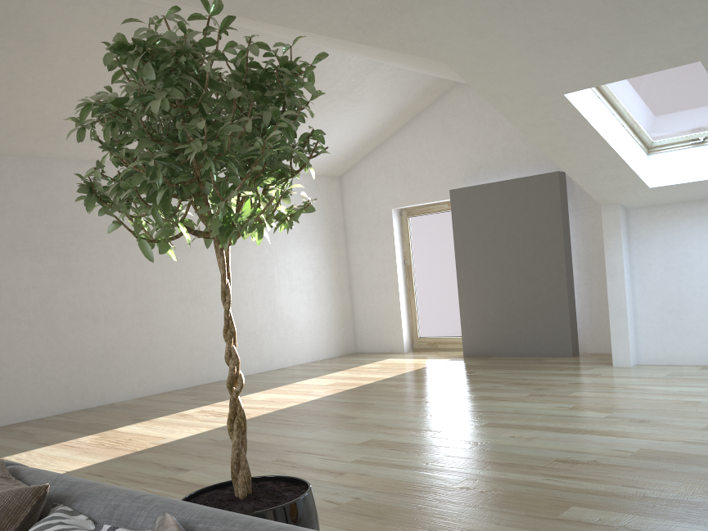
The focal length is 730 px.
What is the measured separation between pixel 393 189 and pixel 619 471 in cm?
735

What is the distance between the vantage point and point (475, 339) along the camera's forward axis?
9542 millimetres

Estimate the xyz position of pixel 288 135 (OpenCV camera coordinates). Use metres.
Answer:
(-0.17, -0.35, 2.00)

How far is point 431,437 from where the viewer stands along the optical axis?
514cm

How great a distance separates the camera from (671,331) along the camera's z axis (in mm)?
7255

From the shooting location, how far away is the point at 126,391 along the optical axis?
338 inches

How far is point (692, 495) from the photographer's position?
3352mm

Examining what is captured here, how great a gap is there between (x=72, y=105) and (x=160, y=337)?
290 centimetres

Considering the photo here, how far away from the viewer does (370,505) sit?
12.3ft

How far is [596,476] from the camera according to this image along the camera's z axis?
3.81 m

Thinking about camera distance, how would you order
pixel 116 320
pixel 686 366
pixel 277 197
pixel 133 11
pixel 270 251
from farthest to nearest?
1. pixel 270 251
2. pixel 116 320
3. pixel 686 366
4. pixel 133 11
5. pixel 277 197

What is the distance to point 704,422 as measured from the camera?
187 inches

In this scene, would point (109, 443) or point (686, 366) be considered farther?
point (686, 366)

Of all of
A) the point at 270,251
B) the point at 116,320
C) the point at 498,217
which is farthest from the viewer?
the point at 270,251

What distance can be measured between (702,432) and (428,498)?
2.01 m

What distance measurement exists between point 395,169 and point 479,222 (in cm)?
186

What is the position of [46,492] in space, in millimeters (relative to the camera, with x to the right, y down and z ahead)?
(-819, 606, 1967)

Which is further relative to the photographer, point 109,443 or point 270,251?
point 270,251

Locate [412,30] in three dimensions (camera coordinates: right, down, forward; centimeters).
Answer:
(43, -168, 532)

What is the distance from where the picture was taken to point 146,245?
216 centimetres

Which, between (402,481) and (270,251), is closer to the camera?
(402,481)

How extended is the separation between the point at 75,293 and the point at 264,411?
2.80 m

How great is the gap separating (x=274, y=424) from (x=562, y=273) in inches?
166
